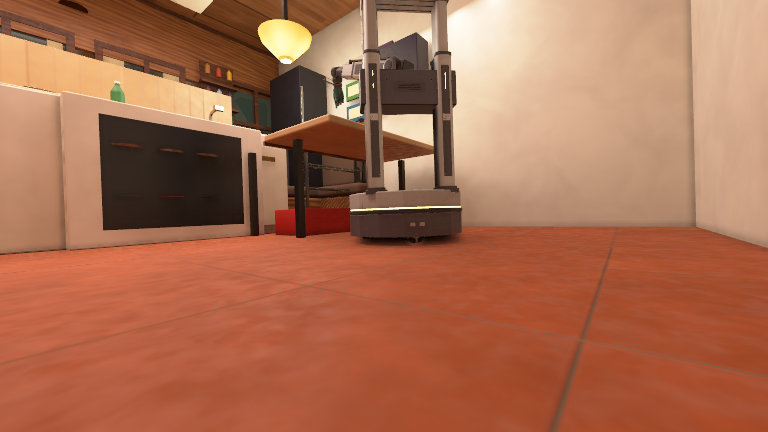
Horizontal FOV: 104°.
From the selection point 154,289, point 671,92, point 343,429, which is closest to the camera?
point 343,429

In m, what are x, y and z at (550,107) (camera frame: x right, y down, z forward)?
(1.304, -0.849, 2.375)

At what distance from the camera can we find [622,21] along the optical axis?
2.09 meters

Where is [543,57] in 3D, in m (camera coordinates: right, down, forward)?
(1.260, -1.252, 2.396)

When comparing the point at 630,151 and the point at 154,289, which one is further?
the point at 630,151

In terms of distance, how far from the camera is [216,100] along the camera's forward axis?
3208 mm

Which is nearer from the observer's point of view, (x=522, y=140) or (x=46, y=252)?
(x=46, y=252)

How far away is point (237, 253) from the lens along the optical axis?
4.114 feet

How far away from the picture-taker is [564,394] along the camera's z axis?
0.776ft

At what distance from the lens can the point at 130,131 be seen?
1836mm

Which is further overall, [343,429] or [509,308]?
[509,308]

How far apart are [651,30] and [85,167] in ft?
11.68

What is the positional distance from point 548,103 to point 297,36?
221.4 cm

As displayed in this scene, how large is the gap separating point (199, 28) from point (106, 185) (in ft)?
10.05

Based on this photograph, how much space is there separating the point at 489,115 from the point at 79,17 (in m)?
4.04

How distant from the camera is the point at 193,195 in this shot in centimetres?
209.7

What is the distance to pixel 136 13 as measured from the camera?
10.834ft

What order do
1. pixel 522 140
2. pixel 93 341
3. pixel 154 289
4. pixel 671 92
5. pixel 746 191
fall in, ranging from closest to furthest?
pixel 93 341 → pixel 154 289 → pixel 746 191 → pixel 671 92 → pixel 522 140

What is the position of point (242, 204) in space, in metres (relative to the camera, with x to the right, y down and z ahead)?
(-1.103, -0.090, 2.364)

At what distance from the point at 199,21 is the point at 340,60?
1802 millimetres

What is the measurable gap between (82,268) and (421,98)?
1451 millimetres

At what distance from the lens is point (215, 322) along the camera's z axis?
0.43m

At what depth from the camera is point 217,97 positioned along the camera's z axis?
3216 mm
